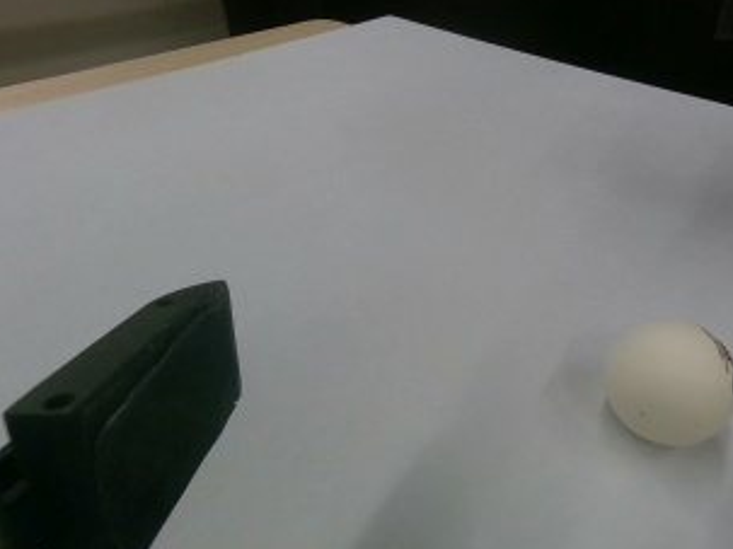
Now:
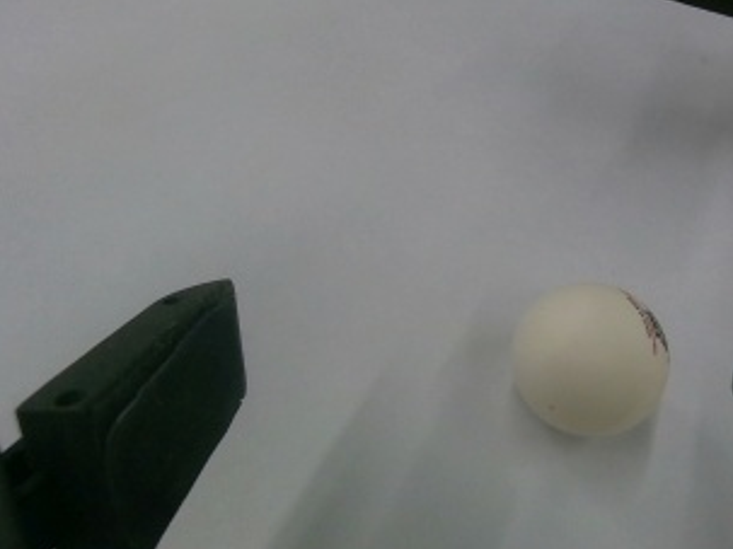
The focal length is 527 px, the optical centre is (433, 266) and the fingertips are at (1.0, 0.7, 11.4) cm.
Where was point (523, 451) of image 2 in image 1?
[614, 458]
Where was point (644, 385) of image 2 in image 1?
[720, 397]
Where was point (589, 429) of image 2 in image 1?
[673, 434]
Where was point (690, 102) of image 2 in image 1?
out of view
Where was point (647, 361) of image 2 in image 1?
[721, 377]
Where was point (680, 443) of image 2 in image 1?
out of view
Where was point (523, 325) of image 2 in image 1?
[613, 353]
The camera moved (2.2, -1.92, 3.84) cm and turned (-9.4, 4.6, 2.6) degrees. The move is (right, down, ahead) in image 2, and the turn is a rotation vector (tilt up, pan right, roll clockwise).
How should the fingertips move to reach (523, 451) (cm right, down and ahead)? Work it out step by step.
Match in image 1: (614, 458)
Lens distortion: small
With the camera's turn undone = (614, 458) rotated by (9.4, -4.6, -2.6) degrees = (567, 355)
Shift in y = 355 - 451 = -96 px
Pixels from centre = 355 - 266 = 89 px
Depth = (focal length * move down - pixels from centre * move ahead) / shift = (527 * (-1.92) - 89 * 3.84) / (-96) = (-1011.84 - 341.76) / (-96) = -1353.6 / (-96) = 14.1 cm
Right of the camera = (x - centre x) * depth / focal length = (523 - 433) * 14.1 / 527 = 2.4 cm
Down from the camera = (y - centre y) * depth / focal length = (451 - 266) * 14.1 / 527 = 4.9 cm
Offset = (right, down, depth) - fingertips = (2.4, 4.9, 14.1) - (1.0, 0.7, 11.4) = (1.4, 4.2, 2.7) cm
Is that point where the fingertips would close? no
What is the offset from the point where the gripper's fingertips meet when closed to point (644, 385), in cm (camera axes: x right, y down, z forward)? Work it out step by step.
Match in image 1: (720, 397)
Lens distortion: small
With the camera's turn undone = (720, 397) rotated by (9.4, -4.6, -2.6) degrees = (665, 293)
Shift in y = 293 - 385 = -92 px
Pixels from centre = 293 - 266 = 27 px
Depth = (focal length * move down - pixels from centre * move ahead) / shift = (527 * (-1.92) - 27 * 3.84) / (-92) = (-1011.84 - 103.68) / (-92) = -1115.52 / (-92) = 12.1 cm
Right of the camera = (x - centre x) * depth / focal length = (644 - 433) * 12.1 / 527 = 4.8 cm
Down from the camera = (y - centre y) * depth / focal length = (385 - 266) * 12.1 / 527 = 2.7 cm
Offset = (right, down, depth) - fingertips = (4.8, 2.7, 12.1) - (1.0, 0.7, 11.4) = (3.8, 2.0, 0.7) cm
Is that point where the fingertips would close? no
